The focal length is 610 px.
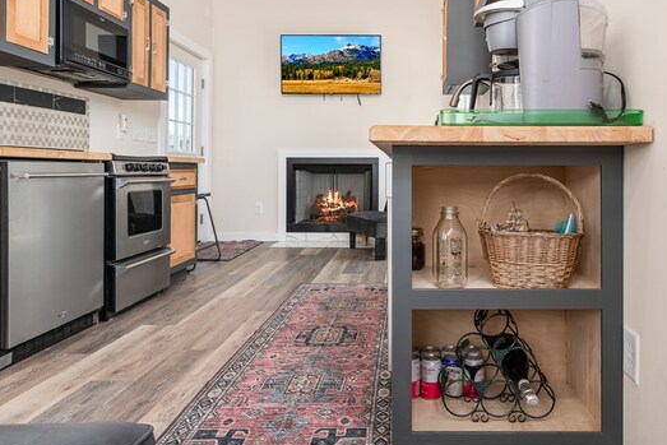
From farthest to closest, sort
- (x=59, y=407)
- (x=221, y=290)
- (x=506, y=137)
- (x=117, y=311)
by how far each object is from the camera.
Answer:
1. (x=221, y=290)
2. (x=117, y=311)
3. (x=59, y=407)
4. (x=506, y=137)

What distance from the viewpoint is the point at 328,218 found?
6.96 m

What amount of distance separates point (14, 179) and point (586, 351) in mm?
2097

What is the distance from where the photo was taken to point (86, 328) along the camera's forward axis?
303 centimetres

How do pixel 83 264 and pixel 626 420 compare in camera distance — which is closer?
pixel 626 420

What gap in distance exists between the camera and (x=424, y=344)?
1891 millimetres

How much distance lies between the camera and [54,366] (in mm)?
2435

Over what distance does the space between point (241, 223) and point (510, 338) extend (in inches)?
213

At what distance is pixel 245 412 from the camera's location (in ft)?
6.52

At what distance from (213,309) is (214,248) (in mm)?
2845

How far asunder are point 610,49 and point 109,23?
2.95 metres

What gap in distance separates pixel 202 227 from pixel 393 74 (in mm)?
2726

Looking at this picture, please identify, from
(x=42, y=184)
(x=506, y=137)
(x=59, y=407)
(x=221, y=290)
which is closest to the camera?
(x=506, y=137)

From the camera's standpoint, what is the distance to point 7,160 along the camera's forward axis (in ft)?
7.57

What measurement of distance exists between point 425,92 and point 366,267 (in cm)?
249

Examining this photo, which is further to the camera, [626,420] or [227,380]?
[227,380]

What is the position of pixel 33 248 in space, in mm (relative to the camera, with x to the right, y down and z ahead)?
(-1241, 106, 2489)

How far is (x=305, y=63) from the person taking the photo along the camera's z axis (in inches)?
265

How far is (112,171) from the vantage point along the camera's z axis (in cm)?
317

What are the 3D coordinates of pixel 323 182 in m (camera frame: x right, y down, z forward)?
(-0.12, -0.45, 6.98)

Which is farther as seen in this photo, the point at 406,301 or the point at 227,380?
the point at 227,380

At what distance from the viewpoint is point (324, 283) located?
4369 millimetres

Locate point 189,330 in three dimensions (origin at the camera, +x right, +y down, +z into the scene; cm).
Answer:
(-72, 54, 302)
